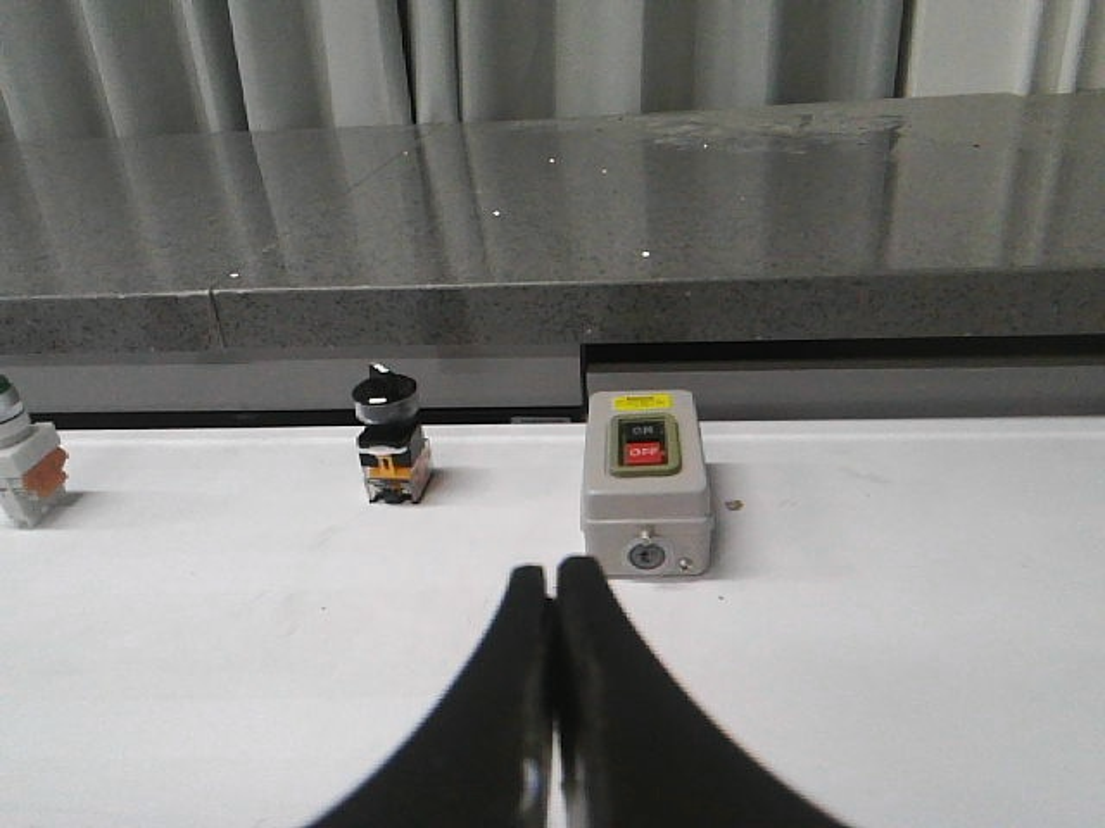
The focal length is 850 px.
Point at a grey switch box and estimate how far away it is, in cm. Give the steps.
Location: (648, 478)
Edges: (582, 484), (710, 484)
Apparent span = 710 - 582 = 128 px
Real span ~ 5.7 cm
Depth = focal length * real span / apparent span = 850 * 5.7 / 128 = 37.9 cm
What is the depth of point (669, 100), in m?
1.113
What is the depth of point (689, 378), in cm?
52.2
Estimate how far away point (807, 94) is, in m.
1.082
